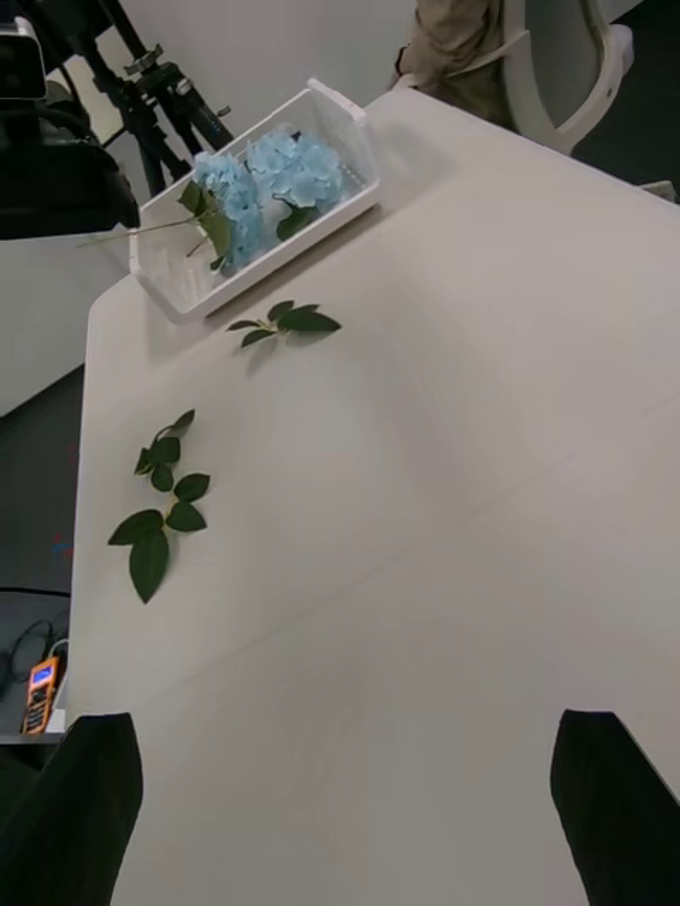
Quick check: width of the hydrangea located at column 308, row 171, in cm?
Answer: Roughly 9.8 centimetres.
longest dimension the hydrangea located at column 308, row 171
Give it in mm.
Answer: Somewhere around 143 millimetres.
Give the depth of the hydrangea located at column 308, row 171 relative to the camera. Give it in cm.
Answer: Around 76.7 centimetres.
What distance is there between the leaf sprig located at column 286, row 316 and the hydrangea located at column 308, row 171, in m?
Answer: Around 0.227 metres, point to point.
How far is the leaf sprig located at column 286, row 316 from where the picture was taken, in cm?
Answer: About 70.4 centimetres from the camera.
